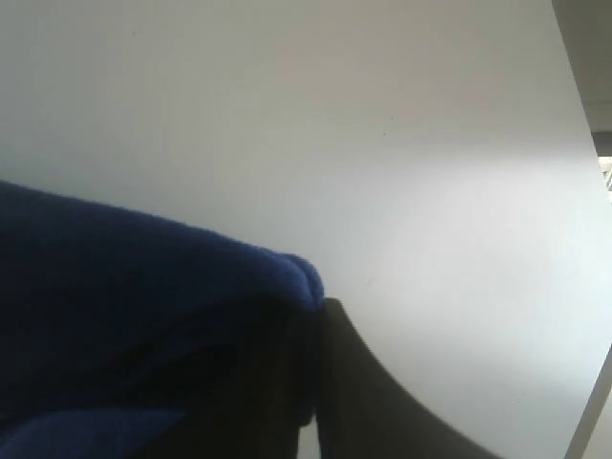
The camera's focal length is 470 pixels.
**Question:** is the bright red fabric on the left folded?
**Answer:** the fabric on the left is dark blue, not red.

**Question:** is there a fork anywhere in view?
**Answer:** no, there's no fork

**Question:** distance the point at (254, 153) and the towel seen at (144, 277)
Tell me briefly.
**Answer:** roughly 88 mm

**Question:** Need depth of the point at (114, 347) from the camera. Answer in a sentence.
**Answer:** The depth is 143 mm.

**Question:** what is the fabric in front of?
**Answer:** a plain pale surface

